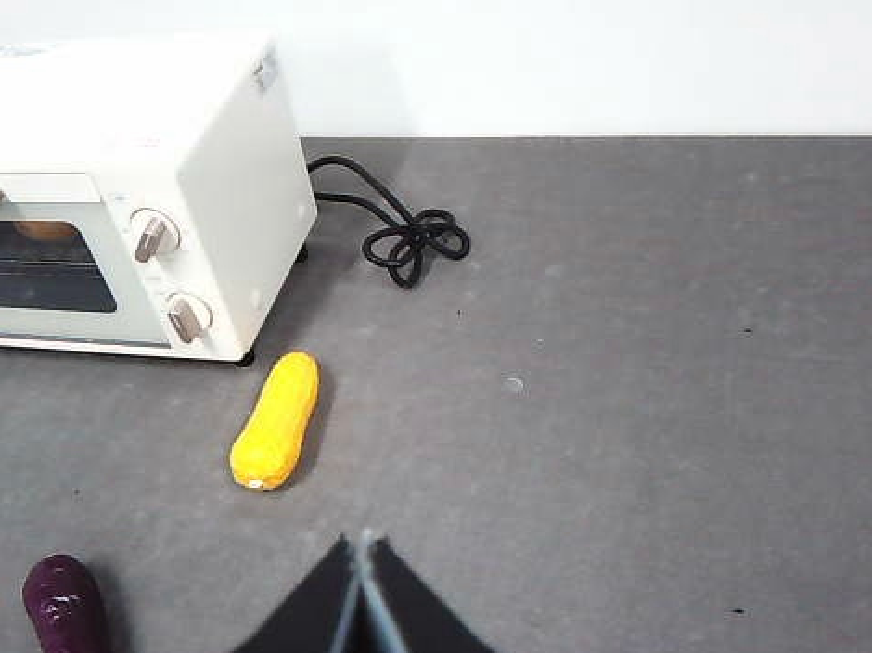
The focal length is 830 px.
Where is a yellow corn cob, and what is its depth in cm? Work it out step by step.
Position in the image: (264, 455)
Edge pixels: (255, 409), (303, 434)
Size in pixels = sqrt((303 - 255)**2 + (434 - 409)**2) = 54 px
True size ~ 4.0 cm
Distance from the camera = focal length * true size / size in pixels = 830 * 4.0 / 54 = 61.5 cm
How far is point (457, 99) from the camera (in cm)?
88.8
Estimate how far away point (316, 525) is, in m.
0.582
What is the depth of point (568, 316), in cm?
68.9
